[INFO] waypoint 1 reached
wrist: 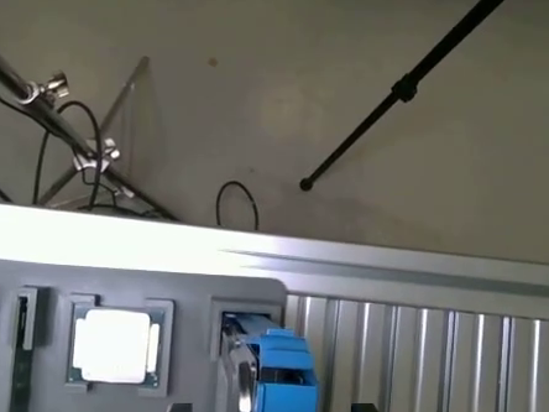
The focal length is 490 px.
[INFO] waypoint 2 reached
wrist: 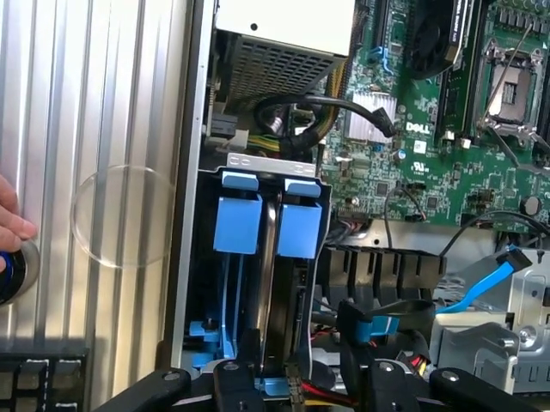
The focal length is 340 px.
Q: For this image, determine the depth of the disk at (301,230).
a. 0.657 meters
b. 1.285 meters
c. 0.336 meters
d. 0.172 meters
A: d
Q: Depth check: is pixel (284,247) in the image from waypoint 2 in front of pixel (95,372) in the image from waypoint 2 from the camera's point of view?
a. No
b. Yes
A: b
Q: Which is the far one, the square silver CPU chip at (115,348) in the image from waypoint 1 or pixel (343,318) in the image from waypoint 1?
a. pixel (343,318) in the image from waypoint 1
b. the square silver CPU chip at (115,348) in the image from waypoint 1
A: a
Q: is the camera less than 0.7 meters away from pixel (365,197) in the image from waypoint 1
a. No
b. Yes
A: a
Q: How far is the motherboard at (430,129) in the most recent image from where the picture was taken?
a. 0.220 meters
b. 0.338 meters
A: b
